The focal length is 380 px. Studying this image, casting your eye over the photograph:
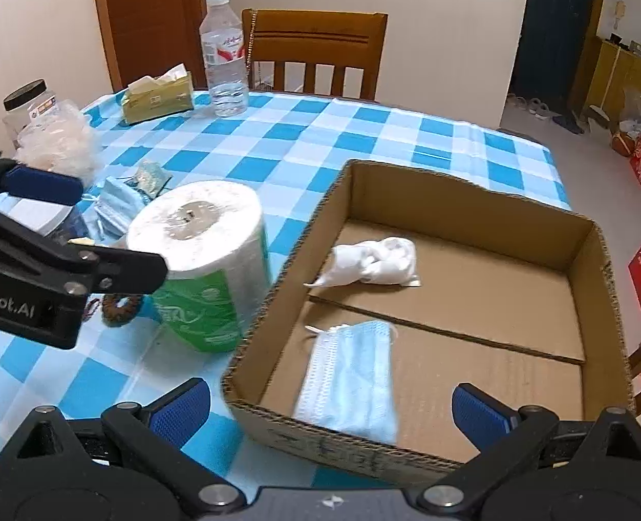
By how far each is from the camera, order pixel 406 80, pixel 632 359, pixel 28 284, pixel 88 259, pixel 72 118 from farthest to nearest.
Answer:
1. pixel 406 80
2. pixel 632 359
3. pixel 72 118
4. pixel 88 259
5. pixel 28 284

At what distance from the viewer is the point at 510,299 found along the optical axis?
12.44 inches

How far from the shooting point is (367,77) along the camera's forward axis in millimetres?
900

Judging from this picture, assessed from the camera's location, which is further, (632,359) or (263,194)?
(632,359)

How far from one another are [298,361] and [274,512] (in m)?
0.23

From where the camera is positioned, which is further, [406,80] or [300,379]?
[406,80]

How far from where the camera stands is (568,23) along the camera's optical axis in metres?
2.59

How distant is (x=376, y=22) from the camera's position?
81.1 cm

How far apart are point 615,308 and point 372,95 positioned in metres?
0.85

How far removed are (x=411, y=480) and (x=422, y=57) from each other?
214.2 centimetres

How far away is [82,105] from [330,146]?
1.42 m

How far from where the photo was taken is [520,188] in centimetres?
47.6

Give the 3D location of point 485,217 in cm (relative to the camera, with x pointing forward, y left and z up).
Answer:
(34.3, -15.8, 4.3)

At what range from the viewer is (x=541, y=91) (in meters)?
3.05

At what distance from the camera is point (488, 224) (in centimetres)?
34.5

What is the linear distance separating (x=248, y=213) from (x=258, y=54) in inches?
34.72

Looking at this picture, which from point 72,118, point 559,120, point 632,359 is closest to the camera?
point 72,118

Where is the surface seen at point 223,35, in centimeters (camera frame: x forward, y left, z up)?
(51.4, 15.3, 35.8)

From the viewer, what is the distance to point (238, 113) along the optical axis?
62.7 centimetres

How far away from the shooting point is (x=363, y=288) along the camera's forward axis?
32.1 centimetres

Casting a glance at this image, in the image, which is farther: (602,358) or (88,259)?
(602,358)

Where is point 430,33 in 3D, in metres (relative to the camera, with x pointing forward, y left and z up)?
(1.738, -0.573, 1.244)

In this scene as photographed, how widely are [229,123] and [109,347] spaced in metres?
0.43
